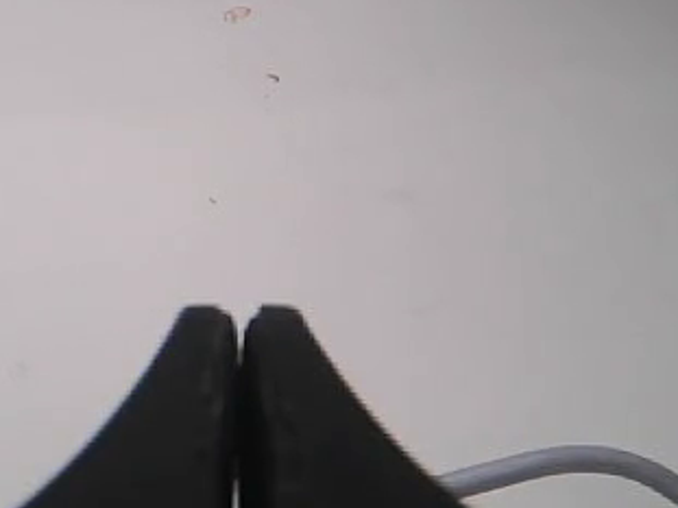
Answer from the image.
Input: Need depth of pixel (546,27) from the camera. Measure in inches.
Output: 21.7 inches
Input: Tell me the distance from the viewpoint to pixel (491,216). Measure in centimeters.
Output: 43.4 centimeters
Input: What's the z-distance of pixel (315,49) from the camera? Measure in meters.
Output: 0.529 meters
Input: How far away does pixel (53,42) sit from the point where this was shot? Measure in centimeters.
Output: 52.5 centimeters
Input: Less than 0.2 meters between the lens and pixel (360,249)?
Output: no
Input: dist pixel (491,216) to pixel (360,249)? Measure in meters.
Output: 0.056 meters
